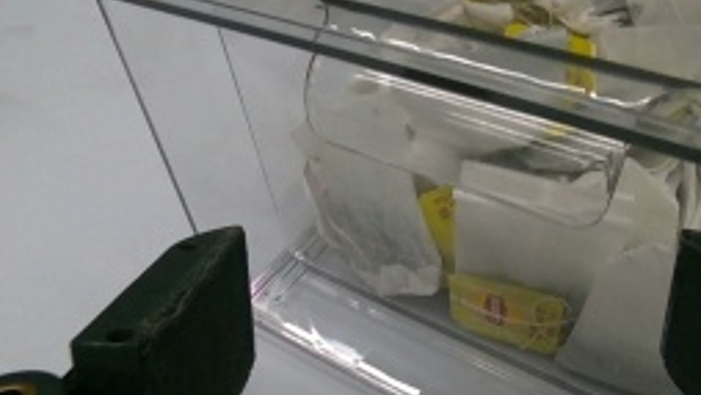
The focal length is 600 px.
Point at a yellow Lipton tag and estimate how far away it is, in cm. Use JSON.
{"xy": [517, 316], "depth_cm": 16.0}
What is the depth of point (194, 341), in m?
0.08
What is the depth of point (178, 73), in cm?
13.1
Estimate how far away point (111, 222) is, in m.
0.23
